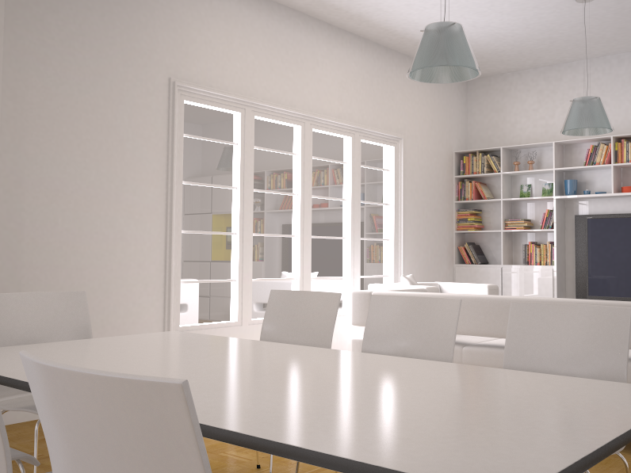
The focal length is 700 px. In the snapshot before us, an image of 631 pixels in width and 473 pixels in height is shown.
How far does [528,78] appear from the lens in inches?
347

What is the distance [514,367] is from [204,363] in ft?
3.94

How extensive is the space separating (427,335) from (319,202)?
412 centimetres

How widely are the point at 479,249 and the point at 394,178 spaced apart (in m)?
1.75

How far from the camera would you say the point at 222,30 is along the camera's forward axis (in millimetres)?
6062

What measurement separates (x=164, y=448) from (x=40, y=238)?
4.10 meters

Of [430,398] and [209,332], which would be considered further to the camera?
[209,332]

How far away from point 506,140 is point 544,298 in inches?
199

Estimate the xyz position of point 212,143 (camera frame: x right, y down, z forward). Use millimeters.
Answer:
(-886, -796, 6028)

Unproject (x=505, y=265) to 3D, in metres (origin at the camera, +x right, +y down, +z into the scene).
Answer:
(2.33, 0.36, 8.57)

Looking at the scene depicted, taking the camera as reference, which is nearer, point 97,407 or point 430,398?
point 97,407

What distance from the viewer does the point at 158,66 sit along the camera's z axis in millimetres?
5549

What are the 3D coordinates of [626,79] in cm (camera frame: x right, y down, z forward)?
(361, -182, 802)

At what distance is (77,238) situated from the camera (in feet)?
16.5

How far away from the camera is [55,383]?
118cm

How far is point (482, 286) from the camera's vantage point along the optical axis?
700cm

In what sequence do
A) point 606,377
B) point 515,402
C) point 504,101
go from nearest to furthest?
point 515,402 → point 606,377 → point 504,101

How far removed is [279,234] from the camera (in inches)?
261

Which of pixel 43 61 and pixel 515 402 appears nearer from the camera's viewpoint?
pixel 515 402

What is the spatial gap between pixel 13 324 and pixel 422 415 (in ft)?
7.24

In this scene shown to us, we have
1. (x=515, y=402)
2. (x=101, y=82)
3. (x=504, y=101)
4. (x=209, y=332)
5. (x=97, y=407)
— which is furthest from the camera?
(x=504, y=101)

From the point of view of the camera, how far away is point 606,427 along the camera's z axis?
1.59 m

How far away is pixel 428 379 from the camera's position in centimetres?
221
